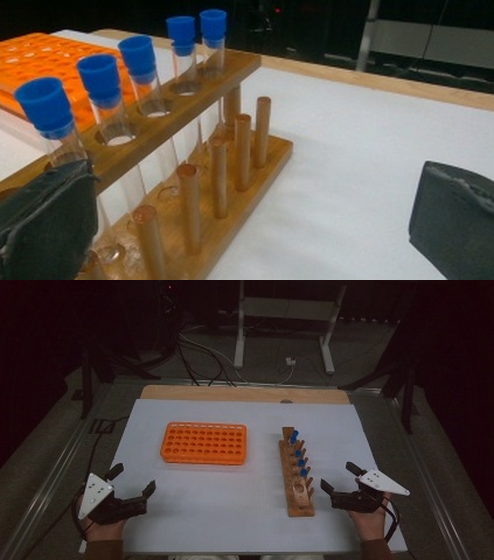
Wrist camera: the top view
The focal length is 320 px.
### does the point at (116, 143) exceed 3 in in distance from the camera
yes

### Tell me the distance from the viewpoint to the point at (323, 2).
approximately 163.3 cm

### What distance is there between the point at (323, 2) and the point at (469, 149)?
approximately 150.3 cm

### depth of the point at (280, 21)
approximately 204.2 cm

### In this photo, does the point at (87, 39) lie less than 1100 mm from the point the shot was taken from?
yes

